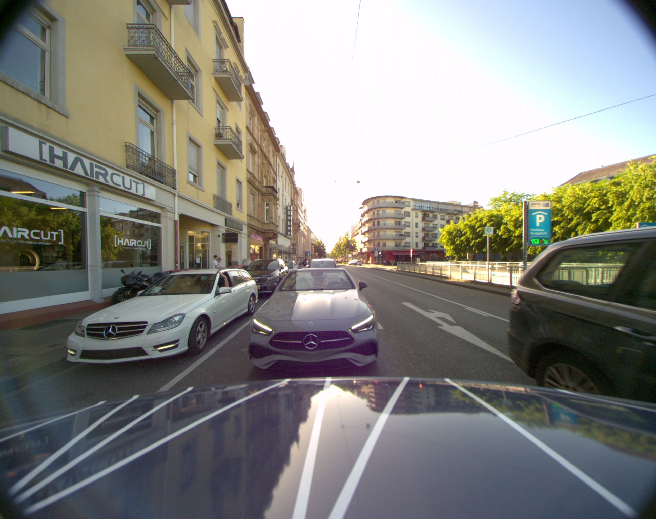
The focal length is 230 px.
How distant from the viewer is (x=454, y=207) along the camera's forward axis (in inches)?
2789

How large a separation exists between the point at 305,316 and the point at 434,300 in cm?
732

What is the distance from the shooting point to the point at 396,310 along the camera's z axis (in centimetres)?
743

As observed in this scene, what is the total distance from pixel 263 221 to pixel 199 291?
1842 cm

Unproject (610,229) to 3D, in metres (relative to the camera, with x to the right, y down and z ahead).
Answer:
(18.80, -2.17, 15.43)

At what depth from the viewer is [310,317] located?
3198 mm

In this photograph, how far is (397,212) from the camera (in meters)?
62.1

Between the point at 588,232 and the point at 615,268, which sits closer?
the point at 615,268

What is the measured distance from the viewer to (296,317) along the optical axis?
322 centimetres

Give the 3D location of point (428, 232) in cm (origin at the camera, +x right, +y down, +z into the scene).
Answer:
(2904, -862, 6719)

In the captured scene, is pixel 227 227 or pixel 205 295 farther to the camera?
pixel 227 227

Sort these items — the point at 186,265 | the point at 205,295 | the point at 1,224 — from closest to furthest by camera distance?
1. the point at 205,295
2. the point at 1,224
3. the point at 186,265

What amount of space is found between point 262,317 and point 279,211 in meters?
30.0

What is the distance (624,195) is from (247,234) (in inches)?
1045

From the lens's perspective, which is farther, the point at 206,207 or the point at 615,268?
the point at 206,207

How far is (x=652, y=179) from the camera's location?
12.7 m

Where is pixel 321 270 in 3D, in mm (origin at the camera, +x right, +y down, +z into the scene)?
(-391, 419, 11226)

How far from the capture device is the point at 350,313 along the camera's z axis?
3.43 m

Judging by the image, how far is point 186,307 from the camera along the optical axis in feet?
13.8

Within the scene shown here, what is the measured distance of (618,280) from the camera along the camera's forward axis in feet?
9.01

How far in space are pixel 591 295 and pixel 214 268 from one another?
1286 cm

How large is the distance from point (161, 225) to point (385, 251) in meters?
56.4

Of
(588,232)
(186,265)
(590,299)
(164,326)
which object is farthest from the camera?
(588,232)
